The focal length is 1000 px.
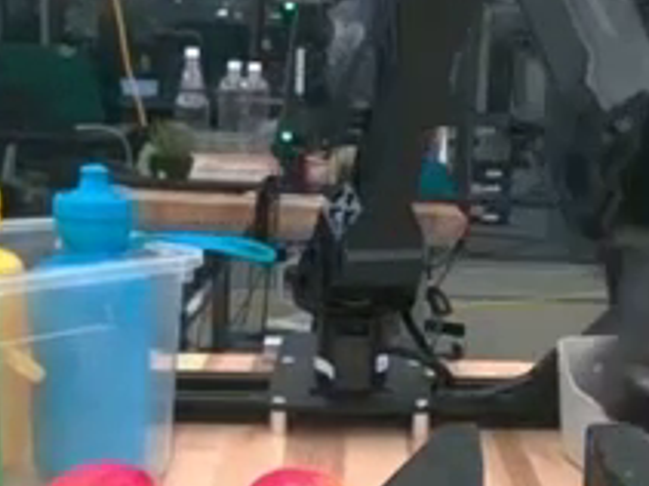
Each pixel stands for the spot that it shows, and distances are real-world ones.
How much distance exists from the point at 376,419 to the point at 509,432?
4.16 inches

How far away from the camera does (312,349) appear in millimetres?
871

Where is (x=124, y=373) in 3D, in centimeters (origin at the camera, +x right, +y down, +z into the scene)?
(-12.1, 8.2, 63.4)

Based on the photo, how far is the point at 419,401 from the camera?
2.527 feet

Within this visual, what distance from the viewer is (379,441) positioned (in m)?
0.748

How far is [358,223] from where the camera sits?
27.97 inches

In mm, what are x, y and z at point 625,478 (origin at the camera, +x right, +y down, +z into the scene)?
(28, 21, 87)

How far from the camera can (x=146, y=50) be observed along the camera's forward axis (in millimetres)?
4435

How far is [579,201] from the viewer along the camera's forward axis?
1.312ft

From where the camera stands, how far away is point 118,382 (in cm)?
63.2

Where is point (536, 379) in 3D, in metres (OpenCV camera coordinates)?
(0.174, 0.112, 0.796)

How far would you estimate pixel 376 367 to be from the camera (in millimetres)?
784

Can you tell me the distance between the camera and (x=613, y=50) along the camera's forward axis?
0.432m
